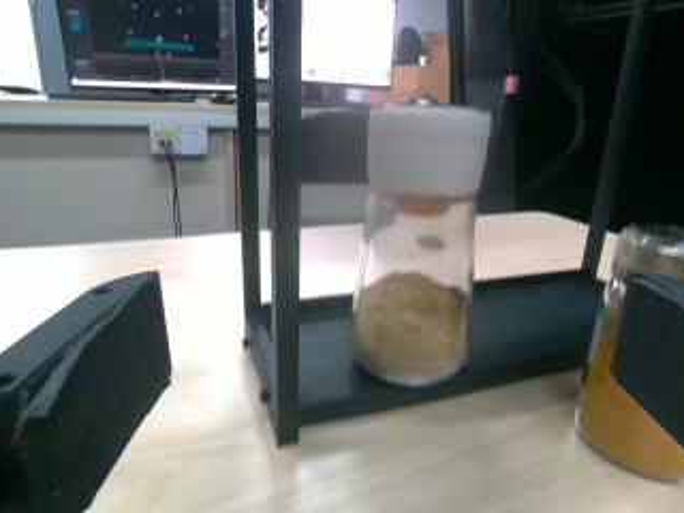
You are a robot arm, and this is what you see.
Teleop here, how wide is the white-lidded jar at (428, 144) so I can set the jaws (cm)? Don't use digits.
Six centimetres
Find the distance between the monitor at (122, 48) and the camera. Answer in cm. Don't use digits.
One hundred sixty-six centimetres
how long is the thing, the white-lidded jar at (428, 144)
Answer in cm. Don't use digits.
Fifteen centimetres
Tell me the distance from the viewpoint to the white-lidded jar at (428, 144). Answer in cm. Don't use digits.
Twenty-three centimetres
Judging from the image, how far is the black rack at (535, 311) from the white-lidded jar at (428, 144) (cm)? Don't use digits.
Twenty-one centimetres
